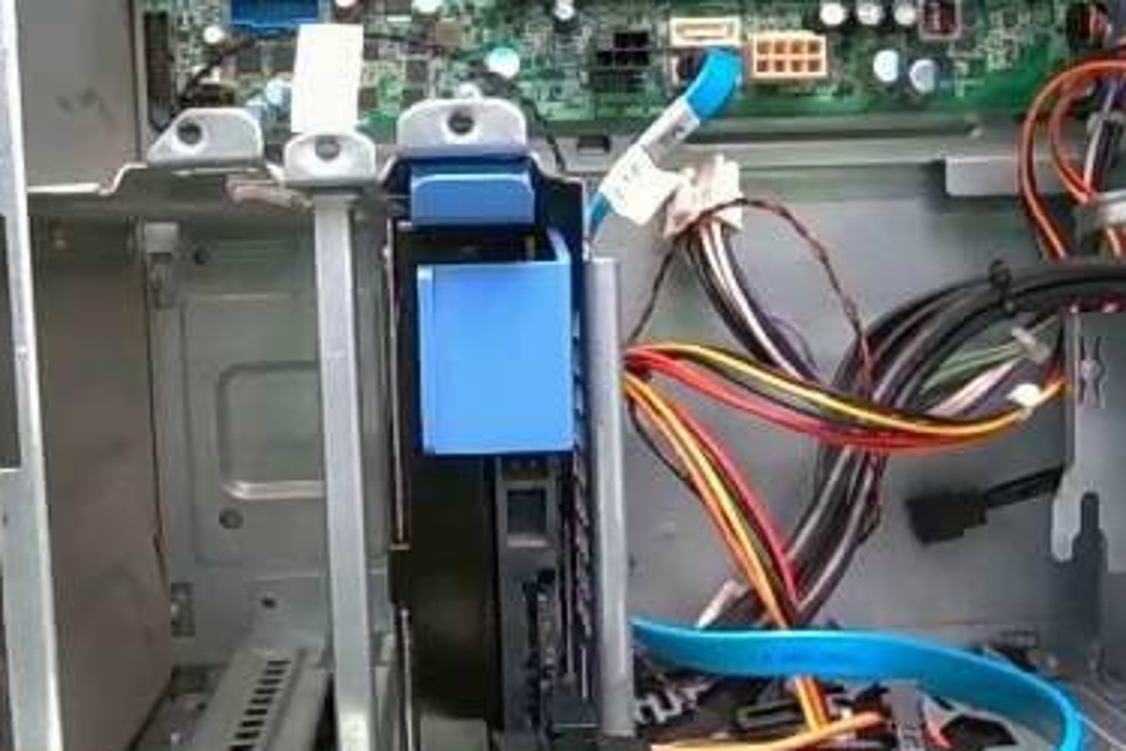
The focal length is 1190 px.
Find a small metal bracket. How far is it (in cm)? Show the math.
Location: (451, 124)
Edge pixels: (397, 129), (526, 126)
Span in the image = sqrt((526 - 397)**2 + (129 - 126)**2) = 129 px
Actual span ~ 1.7 cm
Depth = focal length * actual span / span in the image = 1190 * 1.7 / 129 = 15.7 cm
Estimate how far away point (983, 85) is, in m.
0.306
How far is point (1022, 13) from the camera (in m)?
0.304
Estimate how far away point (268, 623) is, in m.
0.318
